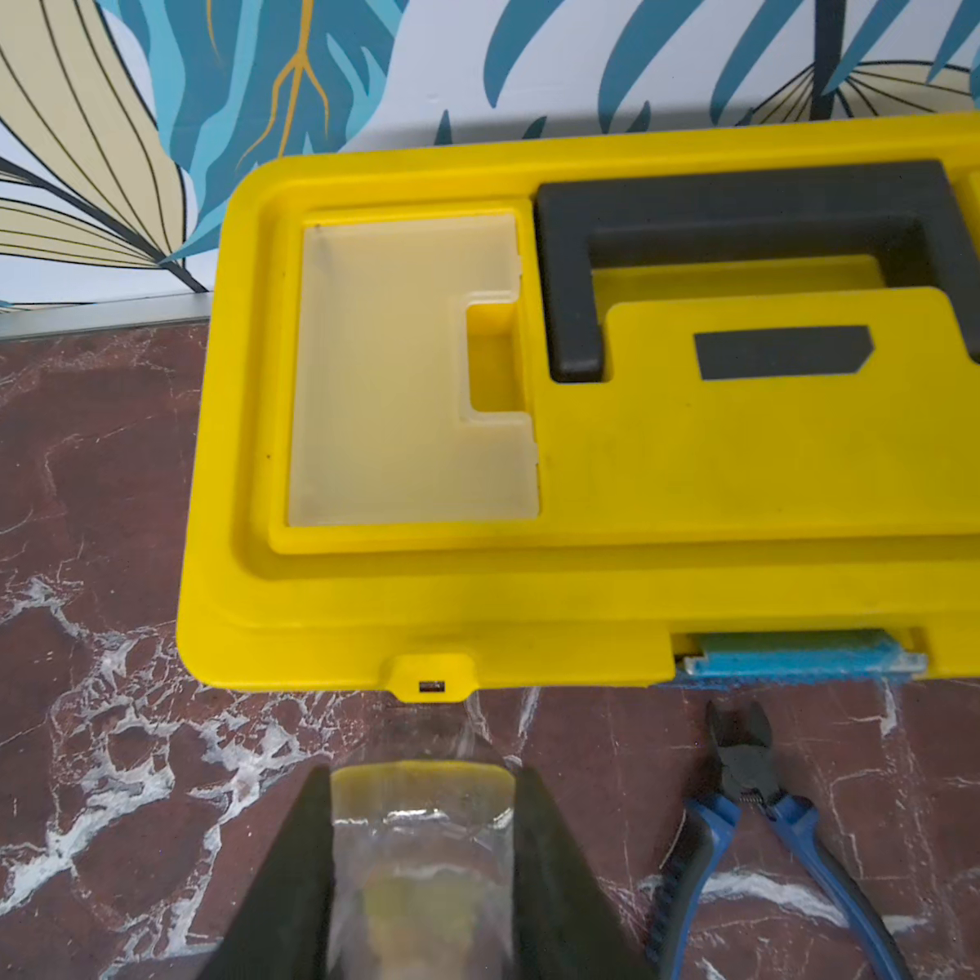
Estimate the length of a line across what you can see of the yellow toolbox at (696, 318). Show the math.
Actual span ≈ 15.3 cm
Endpoints: (693, 132), (702, 654)
Span in the image = √((702 - 693)² + (654 - 132)²) = 522 px
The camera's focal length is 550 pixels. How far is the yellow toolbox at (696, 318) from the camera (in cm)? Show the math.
Depth = focal length × actual span / span in the image = 550 × 15.3 / 522 = 16.1 cm
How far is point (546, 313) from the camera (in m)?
0.17
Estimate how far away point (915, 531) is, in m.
0.14
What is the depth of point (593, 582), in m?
0.14
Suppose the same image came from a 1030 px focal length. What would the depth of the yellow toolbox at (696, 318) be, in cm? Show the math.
Depth = focal length × actual span / span in the image = 1030 × 15.3 / 522 = 30.2 cm
